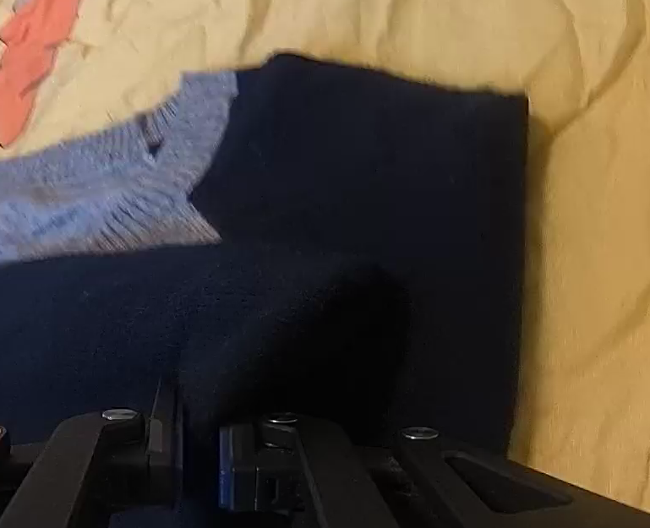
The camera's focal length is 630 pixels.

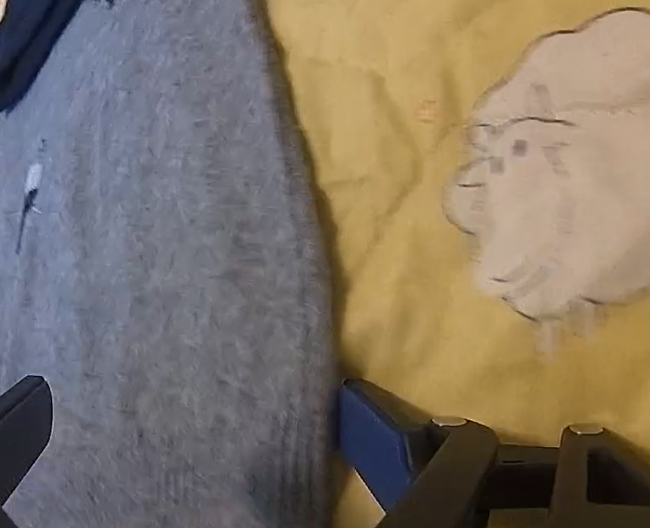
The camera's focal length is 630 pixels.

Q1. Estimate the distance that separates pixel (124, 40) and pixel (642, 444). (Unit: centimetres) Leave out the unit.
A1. 31

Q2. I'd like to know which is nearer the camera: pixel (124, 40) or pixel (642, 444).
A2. pixel (642, 444)

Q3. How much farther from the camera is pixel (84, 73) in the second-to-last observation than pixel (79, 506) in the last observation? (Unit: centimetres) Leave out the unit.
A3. 6

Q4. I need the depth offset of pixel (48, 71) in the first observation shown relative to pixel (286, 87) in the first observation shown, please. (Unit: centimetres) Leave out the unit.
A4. 11

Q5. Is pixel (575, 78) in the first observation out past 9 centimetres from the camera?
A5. Yes.

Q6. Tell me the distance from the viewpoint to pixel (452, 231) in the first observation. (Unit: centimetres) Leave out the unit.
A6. 16

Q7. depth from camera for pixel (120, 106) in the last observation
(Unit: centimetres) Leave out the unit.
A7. 30

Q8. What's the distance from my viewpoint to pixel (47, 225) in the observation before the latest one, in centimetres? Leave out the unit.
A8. 25

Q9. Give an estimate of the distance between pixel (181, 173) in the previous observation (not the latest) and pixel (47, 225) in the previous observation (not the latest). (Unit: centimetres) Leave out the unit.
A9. 7

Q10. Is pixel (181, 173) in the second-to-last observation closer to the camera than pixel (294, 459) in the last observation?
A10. No.

